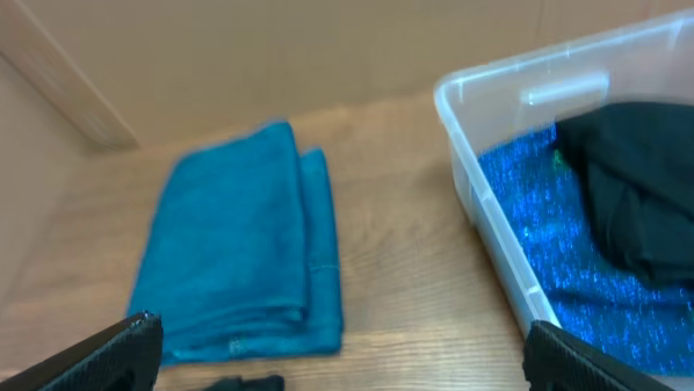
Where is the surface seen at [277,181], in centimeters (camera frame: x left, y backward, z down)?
(8.5, -46.0, -1.7)

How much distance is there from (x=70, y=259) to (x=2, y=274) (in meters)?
0.087

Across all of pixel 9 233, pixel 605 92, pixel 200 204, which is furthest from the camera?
pixel 9 233

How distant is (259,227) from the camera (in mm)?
430

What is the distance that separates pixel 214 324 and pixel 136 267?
0.664 feet

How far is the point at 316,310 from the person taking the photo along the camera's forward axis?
368 millimetres

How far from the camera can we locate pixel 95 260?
1.694ft

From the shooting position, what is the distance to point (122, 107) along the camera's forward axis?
1.982ft

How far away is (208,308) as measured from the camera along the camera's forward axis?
36.8 cm

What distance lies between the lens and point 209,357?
0.372m

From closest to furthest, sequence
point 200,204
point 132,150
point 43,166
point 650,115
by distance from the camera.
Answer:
point 650,115
point 200,204
point 43,166
point 132,150

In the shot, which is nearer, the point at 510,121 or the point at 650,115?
the point at 650,115

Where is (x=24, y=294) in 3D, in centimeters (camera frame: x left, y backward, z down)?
(44.6, -50.7, 13.7)

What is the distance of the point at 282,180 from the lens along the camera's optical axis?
459mm

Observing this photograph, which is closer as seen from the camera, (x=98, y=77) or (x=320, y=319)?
(x=320, y=319)

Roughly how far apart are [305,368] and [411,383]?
0.338 feet

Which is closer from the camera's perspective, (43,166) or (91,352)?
(91,352)

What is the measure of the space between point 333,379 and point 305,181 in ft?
0.755

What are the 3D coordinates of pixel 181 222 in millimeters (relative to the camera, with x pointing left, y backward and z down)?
(200, -450, 32)

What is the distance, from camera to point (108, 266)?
505 millimetres

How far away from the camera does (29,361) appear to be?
1.439 ft

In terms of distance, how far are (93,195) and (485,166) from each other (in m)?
0.599

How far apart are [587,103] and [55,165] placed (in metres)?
0.768
